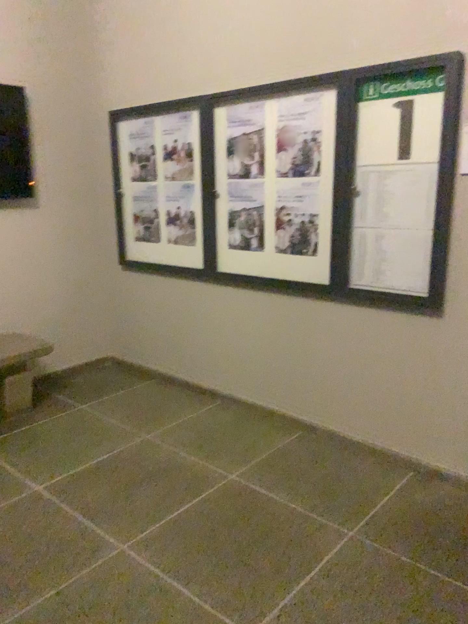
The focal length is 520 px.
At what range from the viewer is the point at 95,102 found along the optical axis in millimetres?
3893

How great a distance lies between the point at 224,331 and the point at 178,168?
1159 millimetres

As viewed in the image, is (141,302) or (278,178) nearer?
(278,178)

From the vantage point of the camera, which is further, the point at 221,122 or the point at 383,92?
the point at 221,122

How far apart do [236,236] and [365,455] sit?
152 cm

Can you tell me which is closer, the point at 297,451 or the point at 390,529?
the point at 390,529

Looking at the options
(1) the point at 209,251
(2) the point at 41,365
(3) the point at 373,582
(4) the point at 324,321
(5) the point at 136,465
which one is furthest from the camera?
(2) the point at 41,365

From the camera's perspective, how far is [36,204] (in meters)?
3.70

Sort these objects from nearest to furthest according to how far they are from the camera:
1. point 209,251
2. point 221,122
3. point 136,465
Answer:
1. point 136,465
2. point 221,122
3. point 209,251

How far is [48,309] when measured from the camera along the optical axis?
3904 millimetres

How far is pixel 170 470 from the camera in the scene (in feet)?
8.74

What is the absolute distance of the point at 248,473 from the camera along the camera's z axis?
263 centimetres

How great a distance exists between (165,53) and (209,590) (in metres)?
3.14

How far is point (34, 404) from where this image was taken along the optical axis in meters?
3.48

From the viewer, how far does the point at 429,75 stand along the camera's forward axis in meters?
2.33

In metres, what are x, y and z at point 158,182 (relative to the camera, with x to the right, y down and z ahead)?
(-0.53, -0.87, 3.69)

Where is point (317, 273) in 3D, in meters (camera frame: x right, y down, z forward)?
(0.48, -0.18, 2.94)

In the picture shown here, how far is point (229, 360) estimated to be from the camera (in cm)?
352

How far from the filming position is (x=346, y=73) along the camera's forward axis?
2557 millimetres

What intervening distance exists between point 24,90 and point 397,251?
2690mm

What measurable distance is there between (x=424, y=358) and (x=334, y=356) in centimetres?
53

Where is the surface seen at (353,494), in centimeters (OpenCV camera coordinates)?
(57, 90, 245)

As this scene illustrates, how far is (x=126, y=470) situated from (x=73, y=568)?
0.70 metres
